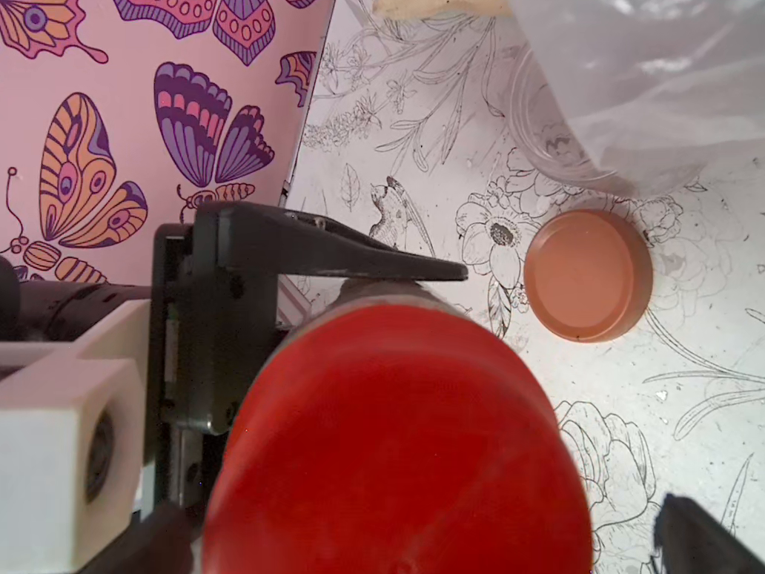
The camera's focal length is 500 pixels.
Query: Of the brown lid at (590, 260) and the red lid at (397, 535), which has the smaller depth? Answer in JSON.
Result: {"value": "red lid"}
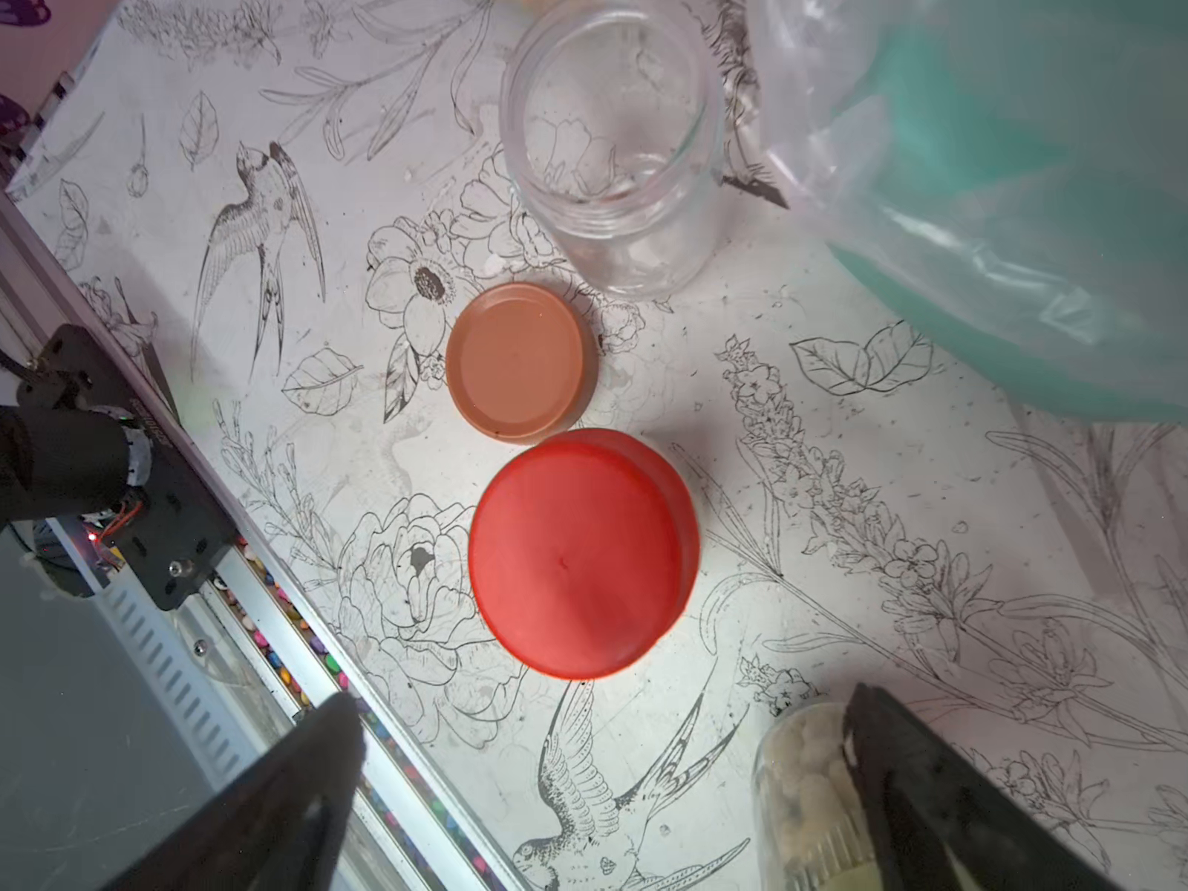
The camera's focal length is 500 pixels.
Query: Of the jar at (613, 100) and the red lid at (583, 540), which has the smaller depth? Answer in JSON.
Result: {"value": "red lid"}
